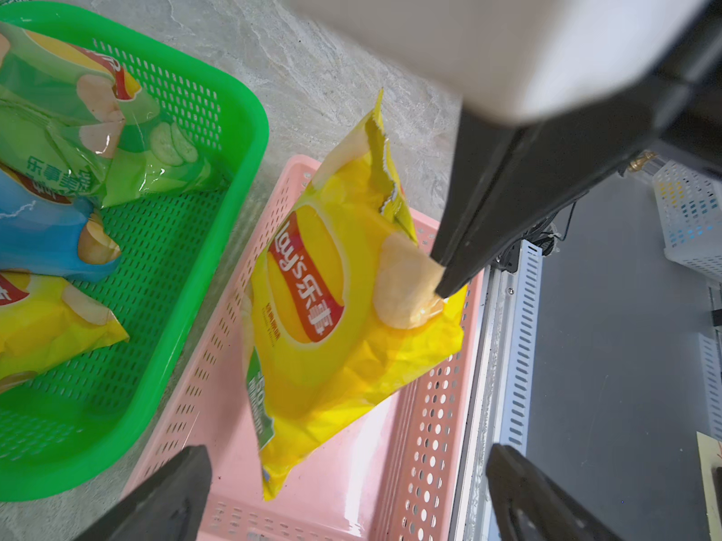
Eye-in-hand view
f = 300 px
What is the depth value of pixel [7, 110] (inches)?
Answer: 7.7 inches or so.
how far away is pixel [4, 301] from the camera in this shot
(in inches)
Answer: Roughly 8.3 inches.
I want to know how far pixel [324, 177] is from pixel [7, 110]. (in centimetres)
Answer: The distance is about 22.3 centimetres.
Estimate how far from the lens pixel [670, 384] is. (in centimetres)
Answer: Roughly 49.7 centimetres.
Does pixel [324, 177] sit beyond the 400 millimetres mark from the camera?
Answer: no
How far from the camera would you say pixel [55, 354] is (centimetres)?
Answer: I'd say 23.4 centimetres.
